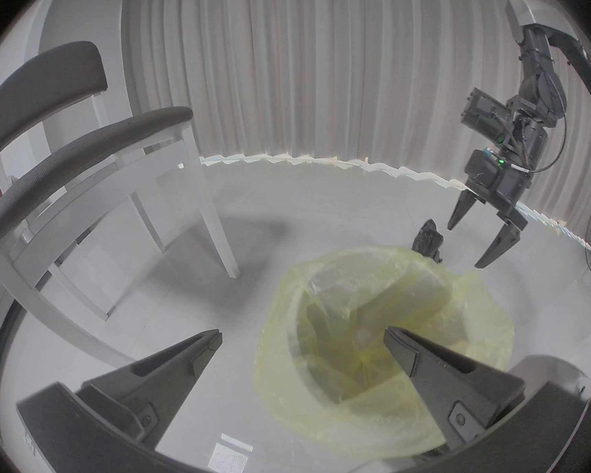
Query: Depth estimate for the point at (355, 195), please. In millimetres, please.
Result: 880
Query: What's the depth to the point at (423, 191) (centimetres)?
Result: 93.7
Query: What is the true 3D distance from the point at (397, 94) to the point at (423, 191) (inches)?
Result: 25.6
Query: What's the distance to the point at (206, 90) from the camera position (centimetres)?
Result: 111.5
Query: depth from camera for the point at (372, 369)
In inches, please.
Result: 11.1
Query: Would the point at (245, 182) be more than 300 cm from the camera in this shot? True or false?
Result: False.
